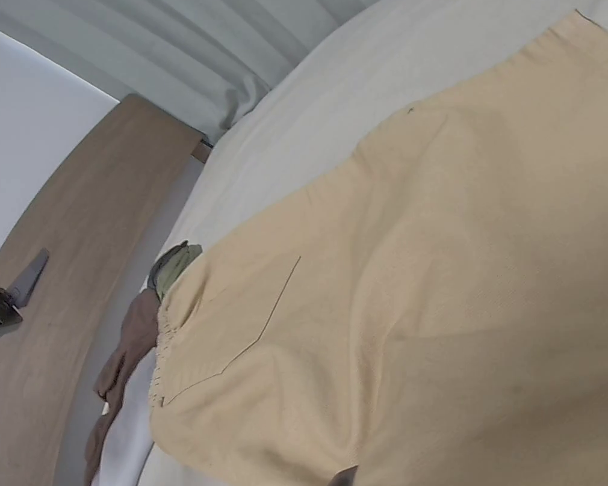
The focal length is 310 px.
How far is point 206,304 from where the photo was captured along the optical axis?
0.29 meters

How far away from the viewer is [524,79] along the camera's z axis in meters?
0.15

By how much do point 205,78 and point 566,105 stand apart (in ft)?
4.47

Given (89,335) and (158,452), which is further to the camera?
(89,335)

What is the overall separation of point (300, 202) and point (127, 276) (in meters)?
0.97

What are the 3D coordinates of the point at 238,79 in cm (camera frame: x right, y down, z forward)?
(-27.7, -66.6, 124.9)

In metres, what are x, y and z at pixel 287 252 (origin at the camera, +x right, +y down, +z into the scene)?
(-0.013, 0.008, 0.253)

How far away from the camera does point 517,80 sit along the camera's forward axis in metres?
0.16

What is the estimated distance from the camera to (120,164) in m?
1.15

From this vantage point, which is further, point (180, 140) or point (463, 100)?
point (180, 140)

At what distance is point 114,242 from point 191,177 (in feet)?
1.46

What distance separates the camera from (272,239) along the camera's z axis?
26.0 cm

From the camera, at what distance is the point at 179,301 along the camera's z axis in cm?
30.6

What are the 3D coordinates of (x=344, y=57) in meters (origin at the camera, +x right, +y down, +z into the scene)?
(0.071, -0.394, 0.629)

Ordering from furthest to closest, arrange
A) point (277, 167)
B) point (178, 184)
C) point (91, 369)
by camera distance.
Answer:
1. point (178, 184)
2. point (91, 369)
3. point (277, 167)

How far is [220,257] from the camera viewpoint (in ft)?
0.94

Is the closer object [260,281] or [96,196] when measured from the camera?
[260,281]

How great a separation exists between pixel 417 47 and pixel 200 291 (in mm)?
381

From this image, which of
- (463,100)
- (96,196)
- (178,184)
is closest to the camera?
(463,100)

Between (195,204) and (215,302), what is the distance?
0.73m

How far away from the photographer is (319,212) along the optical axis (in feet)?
0.78

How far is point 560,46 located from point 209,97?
1348 mm

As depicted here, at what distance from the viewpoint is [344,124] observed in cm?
36.9
